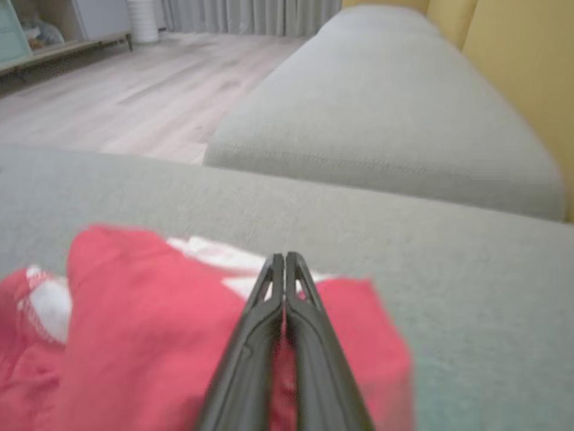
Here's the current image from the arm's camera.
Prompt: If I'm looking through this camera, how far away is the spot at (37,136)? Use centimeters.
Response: 130.4 cm

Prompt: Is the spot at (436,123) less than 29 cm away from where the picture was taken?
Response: no

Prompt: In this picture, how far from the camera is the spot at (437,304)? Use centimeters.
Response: 17.6 cm

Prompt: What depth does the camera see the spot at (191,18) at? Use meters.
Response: 3.356 m

